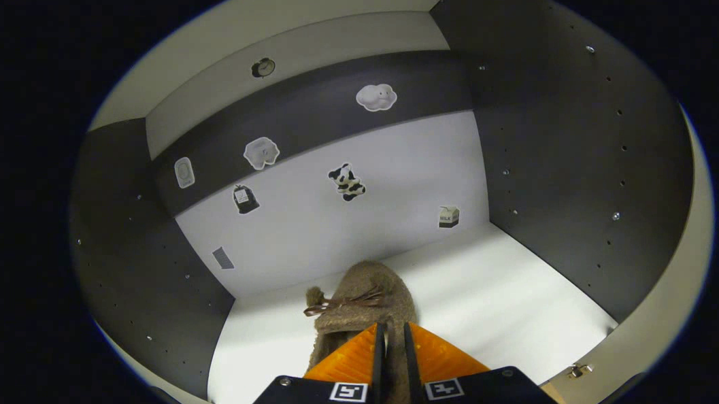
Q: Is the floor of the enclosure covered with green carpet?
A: No, the floor of the enclosure is a plain white surface.
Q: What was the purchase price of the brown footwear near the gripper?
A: The photo does not show the price of the brown footwear, so it cannot be determined.
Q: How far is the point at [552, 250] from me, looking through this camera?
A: In this image, the depth of the point at [552, 250] is roughly 17.8 cm.
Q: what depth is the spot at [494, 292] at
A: Looking through the camera, the spot at [494, 292] is about 19.4 cm away.
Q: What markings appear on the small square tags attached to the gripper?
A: Black-and-white marker patterns
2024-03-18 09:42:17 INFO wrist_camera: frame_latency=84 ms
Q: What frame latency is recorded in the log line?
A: The recorded frame latency is 84 ms.
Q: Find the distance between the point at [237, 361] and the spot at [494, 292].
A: The Euclidean distance from the point at [237, 361] to the spot at [494, 292] measures 35.6 cm.
